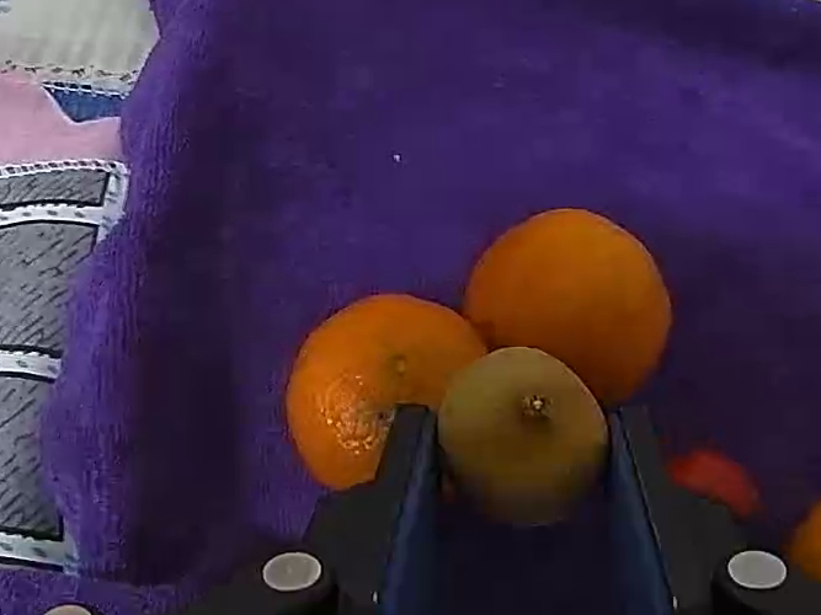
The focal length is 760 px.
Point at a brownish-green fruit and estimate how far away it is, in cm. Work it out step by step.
Position in the image: (522, 433)
Edges: (455, 375), (585, 493)
Apparent span = sqrt((585 - 455)**2 + (493 - 375)**2) = 176 px
True span ~ 2.7 cm
Distance from the camera = focal length * true span / apparent span = 760 * 2.7 / 176 = 11.7 cm
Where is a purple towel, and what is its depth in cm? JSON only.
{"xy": [372, 84], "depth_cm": 20.0}
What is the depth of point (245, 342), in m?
0.148
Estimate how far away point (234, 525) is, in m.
0.126
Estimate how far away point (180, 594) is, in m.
0.099
